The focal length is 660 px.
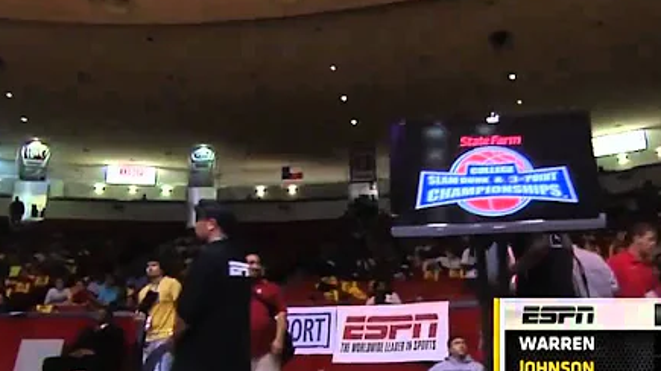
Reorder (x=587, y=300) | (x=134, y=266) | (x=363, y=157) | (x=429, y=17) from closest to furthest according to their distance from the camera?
(x=587, y=300), (x=429, y=17), (x=134, y=266), (x=363, y=157)

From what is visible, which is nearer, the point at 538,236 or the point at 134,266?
the point at 538,236

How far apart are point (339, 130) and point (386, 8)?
27.1ft

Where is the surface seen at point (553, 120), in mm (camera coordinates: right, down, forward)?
(815, -235, 2365)

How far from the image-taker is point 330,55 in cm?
1511

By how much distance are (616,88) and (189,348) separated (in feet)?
48.7

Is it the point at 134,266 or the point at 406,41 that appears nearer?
the point at 406,41

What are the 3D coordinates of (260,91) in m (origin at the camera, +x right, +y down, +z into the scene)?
(-1.79, -2.43, 17.40)

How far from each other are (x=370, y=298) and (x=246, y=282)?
17.1ft

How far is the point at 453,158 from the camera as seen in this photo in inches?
93.9

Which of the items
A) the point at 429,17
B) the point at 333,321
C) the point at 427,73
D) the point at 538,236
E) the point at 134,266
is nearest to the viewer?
the point at 538,236

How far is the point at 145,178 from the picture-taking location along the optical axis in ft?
89.2

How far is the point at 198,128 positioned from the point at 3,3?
8121 millimetres

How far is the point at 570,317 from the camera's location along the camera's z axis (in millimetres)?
2031

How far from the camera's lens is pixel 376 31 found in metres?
13.8

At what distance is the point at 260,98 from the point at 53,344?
432 inches

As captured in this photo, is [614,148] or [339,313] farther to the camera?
[614,148]

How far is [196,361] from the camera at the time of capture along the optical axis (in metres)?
3.24

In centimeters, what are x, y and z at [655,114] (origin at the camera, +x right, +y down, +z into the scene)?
(907, -197, 1791)

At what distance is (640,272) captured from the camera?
3.73 m

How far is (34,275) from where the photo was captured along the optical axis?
1525cm

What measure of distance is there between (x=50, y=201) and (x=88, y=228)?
5.71 ft

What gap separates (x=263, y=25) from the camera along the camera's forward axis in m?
13.9
